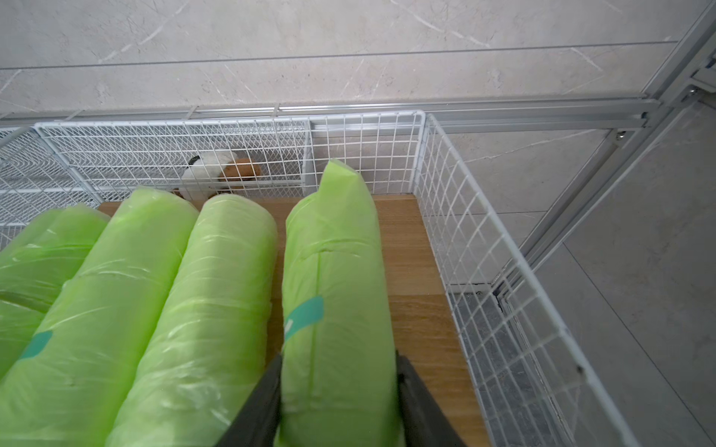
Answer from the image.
The in-plane displacement between the gripper axis and the lime green crinkly plastic roll located at (200,370) amounts to 5.6 centimeters left and 0.2 centimeters down.
The lime green crinkly plastic roll located at (200,370) is at a depth of 9.6 centimeters.
